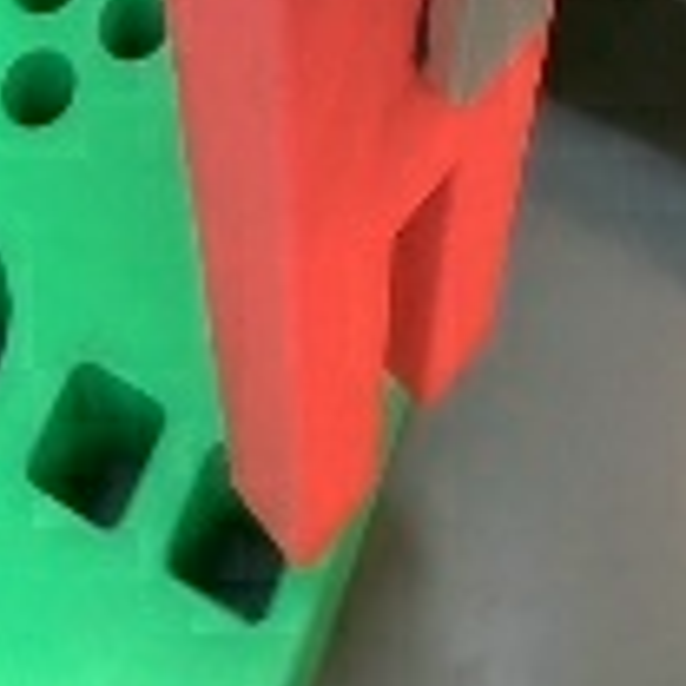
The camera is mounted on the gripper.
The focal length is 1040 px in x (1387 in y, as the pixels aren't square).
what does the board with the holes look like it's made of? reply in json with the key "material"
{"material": "foam or plastic"}
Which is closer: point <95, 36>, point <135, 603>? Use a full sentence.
Looking at point <95, 36> and point <135, 603>, the camera sits closer to point <135, 603>.
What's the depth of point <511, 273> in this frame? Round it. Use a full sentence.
Point <511, 273> lies at roughly 13 inches from the camera.
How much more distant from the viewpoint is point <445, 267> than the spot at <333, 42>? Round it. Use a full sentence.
Point <445, 267> is more remote from the camera than the spot at <333, 42> by 3 inches.
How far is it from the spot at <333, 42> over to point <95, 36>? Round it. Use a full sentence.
The estimated distance from point <95, 36> to the spot at <333, 42> is 8 inches.
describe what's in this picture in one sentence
a close, blurry view of a red angular piece with a notched end over the edge of a green board with round and square holes, with a plain grey surface beside it.
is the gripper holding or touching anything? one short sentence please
it's hard to tell from this view whether the gripper is holding or touching anything.
